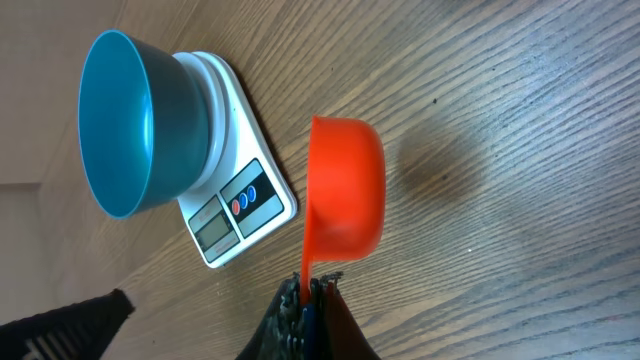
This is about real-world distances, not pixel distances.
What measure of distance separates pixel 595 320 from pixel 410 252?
0.104m

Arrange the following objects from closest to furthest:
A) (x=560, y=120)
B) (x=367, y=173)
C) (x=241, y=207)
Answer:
(x=367, y=173) < (x=560, y=120) < (x=241, y=207)

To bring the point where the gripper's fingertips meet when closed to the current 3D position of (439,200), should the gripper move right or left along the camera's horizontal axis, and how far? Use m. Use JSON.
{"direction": "right", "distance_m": 0.082}

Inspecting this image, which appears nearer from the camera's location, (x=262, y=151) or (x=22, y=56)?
(x=262, y=151)

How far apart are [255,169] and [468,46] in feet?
0.633

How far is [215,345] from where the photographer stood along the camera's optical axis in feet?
1.279

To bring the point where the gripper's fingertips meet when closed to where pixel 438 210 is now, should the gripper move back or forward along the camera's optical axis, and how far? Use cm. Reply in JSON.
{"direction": "forward", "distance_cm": 12.3}

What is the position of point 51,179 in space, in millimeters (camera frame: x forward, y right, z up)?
(788, -652, -3)

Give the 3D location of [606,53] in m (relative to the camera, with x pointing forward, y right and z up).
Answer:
(0.162, 0.146, 0.063)

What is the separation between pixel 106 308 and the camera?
0.223 metres

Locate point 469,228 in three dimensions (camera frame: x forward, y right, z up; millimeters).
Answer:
(207, 97, -32)

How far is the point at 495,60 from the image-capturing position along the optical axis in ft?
0.631

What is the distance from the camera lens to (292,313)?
0.071 metres

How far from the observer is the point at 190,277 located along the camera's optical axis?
415 millimetres

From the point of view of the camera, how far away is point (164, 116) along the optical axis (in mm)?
249

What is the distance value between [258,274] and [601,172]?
285 millimetres

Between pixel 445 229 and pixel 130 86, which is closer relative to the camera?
pixel 445 229

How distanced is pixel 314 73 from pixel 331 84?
21 mm

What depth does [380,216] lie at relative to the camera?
12.2 centimetres

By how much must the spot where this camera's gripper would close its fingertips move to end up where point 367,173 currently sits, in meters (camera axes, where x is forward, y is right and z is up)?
(0.023, 0.018, 0.037)

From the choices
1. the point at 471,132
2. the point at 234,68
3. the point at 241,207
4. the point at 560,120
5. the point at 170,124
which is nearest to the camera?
the point at 560,120

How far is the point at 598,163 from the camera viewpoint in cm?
16.6

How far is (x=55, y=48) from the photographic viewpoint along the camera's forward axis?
0.526 metres

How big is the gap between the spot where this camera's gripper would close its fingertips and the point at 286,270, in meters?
0.223

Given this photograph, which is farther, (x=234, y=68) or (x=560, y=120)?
(x=234, y=68)

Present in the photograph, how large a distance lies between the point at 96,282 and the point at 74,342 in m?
0.519

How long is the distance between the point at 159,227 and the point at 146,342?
200mm
